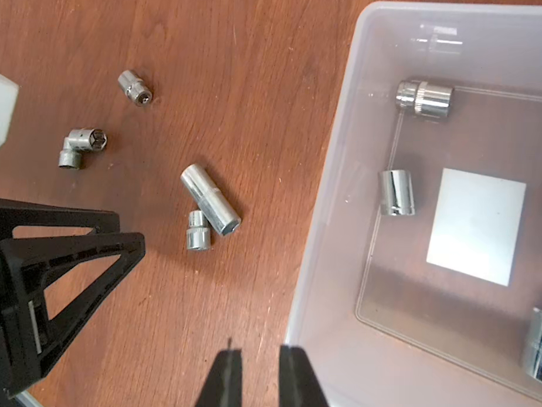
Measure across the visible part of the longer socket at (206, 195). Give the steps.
True size: about 5.0 cm
Edges: (186, 168), (233, 231)
Size in pixels = sqrt((233 - 186)^2 + (231 - 168)^2) = 79 px
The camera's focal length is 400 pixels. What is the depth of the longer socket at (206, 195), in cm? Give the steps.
Depth = focal length * true size / size in pixels = 400 * 5.0 / 79 = 25.3 cm
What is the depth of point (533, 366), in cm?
16.3
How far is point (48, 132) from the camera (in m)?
0.370
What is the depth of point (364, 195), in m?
0.197
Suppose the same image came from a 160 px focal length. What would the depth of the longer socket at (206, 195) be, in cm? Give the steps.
Depth = focal length * true size / size in pixels = 160 * 5.0 / 79 = 10.1 cm
